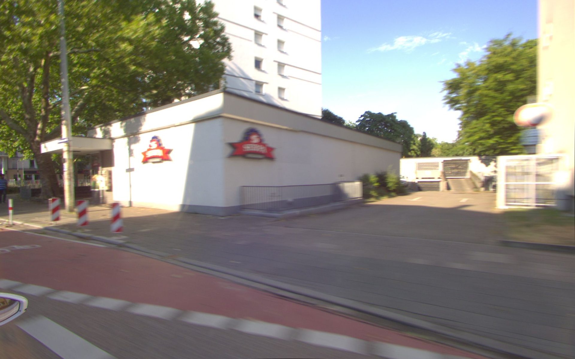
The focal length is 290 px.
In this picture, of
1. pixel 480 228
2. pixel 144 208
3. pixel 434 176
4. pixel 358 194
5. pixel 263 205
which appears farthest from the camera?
pixel 434 176

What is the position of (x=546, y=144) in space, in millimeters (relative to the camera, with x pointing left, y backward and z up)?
(-14003, -15911, 2127)

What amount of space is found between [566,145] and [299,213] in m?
10.4

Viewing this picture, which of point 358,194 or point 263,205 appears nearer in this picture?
point 263,205

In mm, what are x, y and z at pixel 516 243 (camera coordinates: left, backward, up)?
(-4570, -5887, -1129)

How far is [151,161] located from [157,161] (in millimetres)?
710

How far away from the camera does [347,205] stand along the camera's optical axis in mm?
15564

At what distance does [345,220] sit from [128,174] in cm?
1155

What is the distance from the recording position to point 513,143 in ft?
70.6

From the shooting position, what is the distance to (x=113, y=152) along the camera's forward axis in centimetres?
1611

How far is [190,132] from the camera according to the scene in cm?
1189

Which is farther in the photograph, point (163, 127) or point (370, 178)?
point (370, 178)

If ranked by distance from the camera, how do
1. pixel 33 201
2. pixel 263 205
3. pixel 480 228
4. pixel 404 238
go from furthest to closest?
pixel 33 201, pixel 263 205, pixel 480 228, pixel 404 238

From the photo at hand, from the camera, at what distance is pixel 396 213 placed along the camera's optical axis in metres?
12.3

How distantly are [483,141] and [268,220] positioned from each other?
63.6ft

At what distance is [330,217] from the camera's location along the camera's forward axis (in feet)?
36.5

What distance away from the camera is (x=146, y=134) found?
45.9 ft

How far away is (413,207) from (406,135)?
5355 cm

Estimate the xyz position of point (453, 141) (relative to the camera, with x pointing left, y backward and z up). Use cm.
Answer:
(-3941, -6991, 1007)

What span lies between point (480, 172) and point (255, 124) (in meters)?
29.7

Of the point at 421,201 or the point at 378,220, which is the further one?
the point at 421,201

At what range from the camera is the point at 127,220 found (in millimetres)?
10454

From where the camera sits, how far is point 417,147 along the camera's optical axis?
64.8 meters
